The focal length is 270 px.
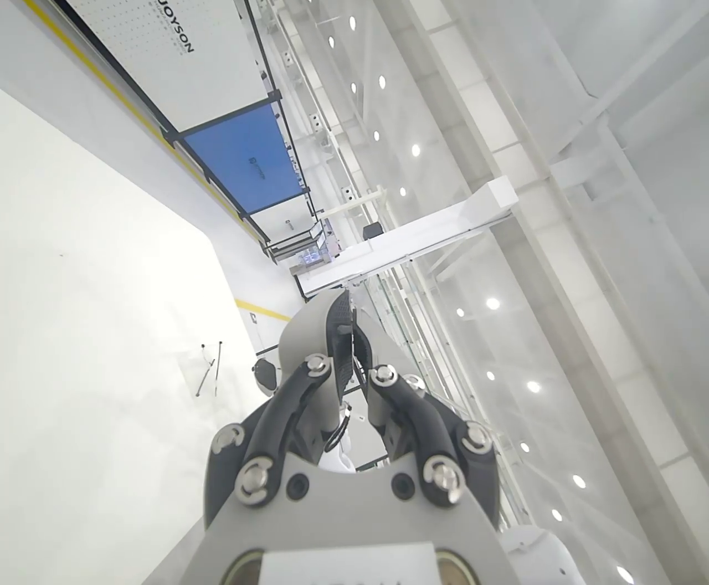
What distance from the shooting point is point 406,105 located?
3396 mm

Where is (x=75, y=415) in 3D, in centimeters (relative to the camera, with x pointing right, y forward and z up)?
(-26.9, 23.9, -10.5)

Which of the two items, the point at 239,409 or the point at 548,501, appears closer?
the point at 239,409

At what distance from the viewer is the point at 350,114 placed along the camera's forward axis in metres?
4.616

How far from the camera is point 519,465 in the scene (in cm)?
391.2

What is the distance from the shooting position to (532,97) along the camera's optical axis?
222.7cm

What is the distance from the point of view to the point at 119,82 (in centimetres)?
147.2

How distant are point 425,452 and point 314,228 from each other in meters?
4.086

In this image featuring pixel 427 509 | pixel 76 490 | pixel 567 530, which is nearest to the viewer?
pixel 427 509

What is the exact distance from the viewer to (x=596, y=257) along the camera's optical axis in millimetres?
2174

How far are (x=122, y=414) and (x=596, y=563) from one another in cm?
543.6

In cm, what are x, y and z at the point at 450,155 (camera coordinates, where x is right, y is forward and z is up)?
(123.3, 300.7, 181.9)

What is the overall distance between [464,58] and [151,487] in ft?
12.627

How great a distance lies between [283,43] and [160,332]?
605.3cm

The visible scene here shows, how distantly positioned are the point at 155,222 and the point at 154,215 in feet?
0.063

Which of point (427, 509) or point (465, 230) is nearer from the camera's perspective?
point (427, 509)

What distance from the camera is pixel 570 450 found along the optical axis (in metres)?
2.924

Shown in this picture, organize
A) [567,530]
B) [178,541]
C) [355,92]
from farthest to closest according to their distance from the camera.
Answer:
[355,92] → [567,530] → [178,541]

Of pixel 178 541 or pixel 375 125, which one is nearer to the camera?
pixel 178 541

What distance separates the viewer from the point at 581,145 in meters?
1.981

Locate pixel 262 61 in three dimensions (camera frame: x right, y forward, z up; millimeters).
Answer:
(-588, 1718, 1718)

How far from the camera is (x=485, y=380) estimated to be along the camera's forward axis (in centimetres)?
404.9

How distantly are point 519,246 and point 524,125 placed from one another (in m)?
1.144
